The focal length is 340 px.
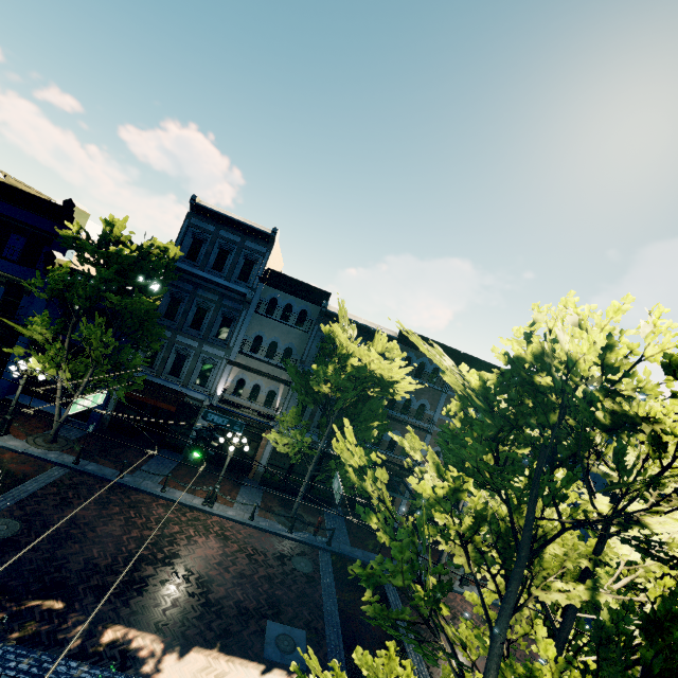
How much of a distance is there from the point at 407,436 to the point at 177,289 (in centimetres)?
1849

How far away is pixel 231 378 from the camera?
20.5 m

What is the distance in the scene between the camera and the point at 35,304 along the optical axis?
1884 cm

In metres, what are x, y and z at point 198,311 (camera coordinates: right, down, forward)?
(-8.51, -1.64, 20.55)

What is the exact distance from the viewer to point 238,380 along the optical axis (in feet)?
68.1

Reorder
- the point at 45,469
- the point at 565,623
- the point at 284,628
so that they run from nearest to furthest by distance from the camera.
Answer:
1. the point at 565,623
2. the point at 284,628
3. the point at 45,469

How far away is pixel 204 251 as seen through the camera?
66.5ft

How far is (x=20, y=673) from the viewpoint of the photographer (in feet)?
24.5

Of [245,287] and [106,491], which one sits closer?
[106,491]

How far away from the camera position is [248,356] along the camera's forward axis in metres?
19.3

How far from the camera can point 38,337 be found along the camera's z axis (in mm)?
14352

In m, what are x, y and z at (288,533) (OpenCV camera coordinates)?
(-2.42, 9.36, 16.33)

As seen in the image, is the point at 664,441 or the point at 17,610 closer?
the point at 664,441

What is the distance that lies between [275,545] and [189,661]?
253 inches

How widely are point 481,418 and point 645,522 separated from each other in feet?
8.64

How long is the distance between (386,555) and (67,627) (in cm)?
1365

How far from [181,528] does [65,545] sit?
3.97 meters

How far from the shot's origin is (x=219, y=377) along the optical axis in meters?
20.2

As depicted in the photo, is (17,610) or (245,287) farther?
(245,287)

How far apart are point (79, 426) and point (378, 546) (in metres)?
17.7

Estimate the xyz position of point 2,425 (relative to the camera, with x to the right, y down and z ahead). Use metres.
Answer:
(-15.15, 3.89, 15.27)

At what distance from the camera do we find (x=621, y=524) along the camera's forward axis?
4.44 m

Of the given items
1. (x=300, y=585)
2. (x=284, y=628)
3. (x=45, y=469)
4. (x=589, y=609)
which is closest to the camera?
(x=589, y=609)
